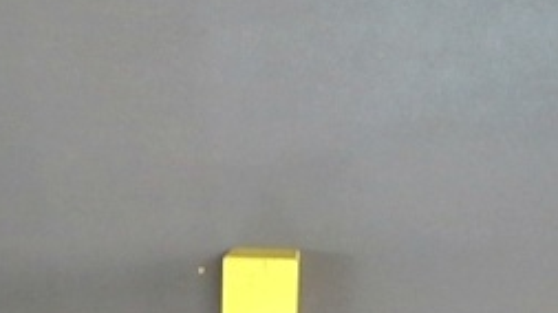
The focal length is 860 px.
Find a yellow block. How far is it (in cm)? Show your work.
Pixel: (256, 276)
Edges: (223, 290), (298, 290)
Size in the image = 298 - 223 = 75 px
Real size: about 5.0 cm
Distance = focal length * real size / size in the image = 860 * 5.0 / 75 = 57.3 cm
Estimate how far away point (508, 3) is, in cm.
57.1
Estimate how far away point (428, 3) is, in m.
0.57
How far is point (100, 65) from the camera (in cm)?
59.8
